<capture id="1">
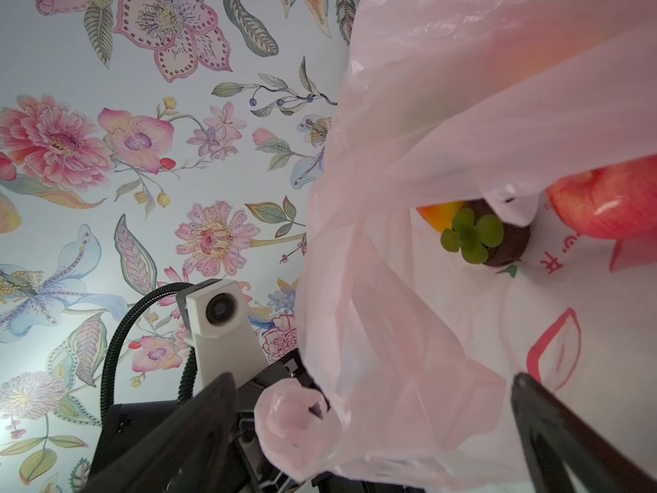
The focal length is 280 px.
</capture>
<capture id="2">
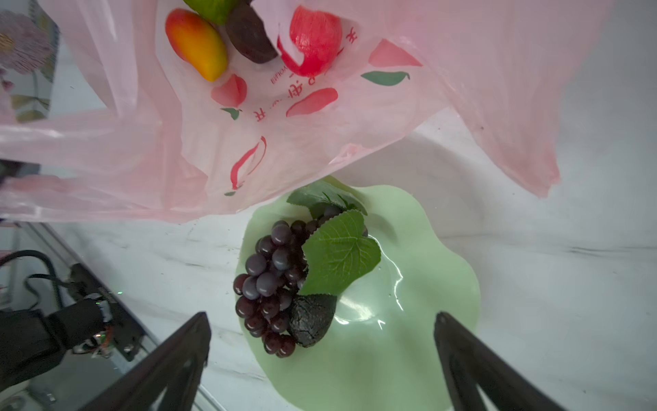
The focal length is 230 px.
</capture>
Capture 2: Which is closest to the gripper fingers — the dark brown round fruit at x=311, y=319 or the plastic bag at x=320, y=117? The dark brown round fruit.
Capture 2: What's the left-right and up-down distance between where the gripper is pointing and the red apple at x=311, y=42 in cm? Left: 0.4 cm, up: 10.8 cm.
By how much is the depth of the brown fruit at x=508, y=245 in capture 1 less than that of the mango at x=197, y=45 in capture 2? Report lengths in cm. 4.1 cm.
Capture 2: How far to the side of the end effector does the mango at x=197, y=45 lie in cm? Left: 13.0 cm.
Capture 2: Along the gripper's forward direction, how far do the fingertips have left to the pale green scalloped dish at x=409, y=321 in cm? About 10.1 cm.
